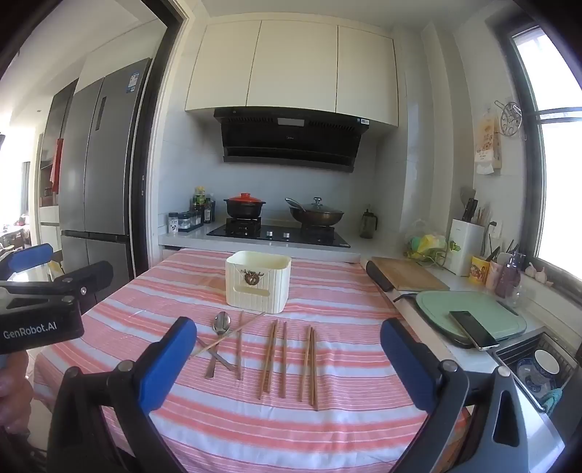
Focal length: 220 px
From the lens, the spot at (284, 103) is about 1027 millimeters away.
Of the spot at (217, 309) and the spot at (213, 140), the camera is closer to the spot at (217, 309).
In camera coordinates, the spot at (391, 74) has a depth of 936 millimeters.
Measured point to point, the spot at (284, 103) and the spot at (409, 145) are 706 millimeters apart.
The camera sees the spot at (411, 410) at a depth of 262 millimeters.
